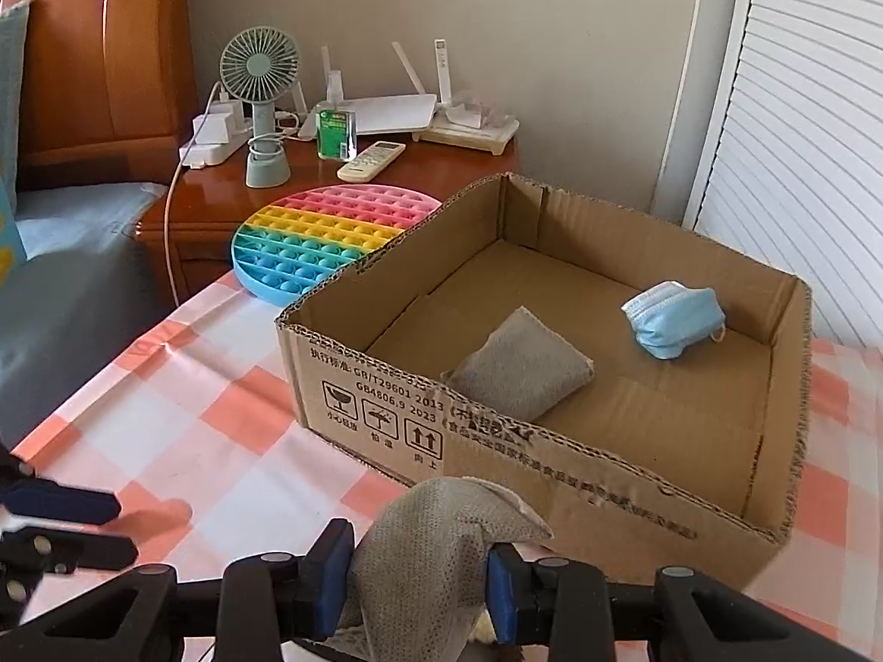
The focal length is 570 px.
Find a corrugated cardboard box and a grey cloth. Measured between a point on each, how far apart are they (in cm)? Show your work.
Corrugated cardboard box: at (677, 460), depth: about 29.0 cm
Grey cloth: at (526, 368), depth: about 31.2 cm
Offset in the image plane: about 9.8 cm
Depth offset = 31.2 - 29.0 = 2.2 cm
Total distance = sqrt(offset in the image plane^2 + depth offset^2) = sqrt(9.8^2 + 2.2^2) = 10.0 cm
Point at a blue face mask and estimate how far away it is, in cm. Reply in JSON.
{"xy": [669, 317], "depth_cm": 33.1}
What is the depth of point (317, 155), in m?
0.75
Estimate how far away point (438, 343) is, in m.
0.35
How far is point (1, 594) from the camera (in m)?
0.14
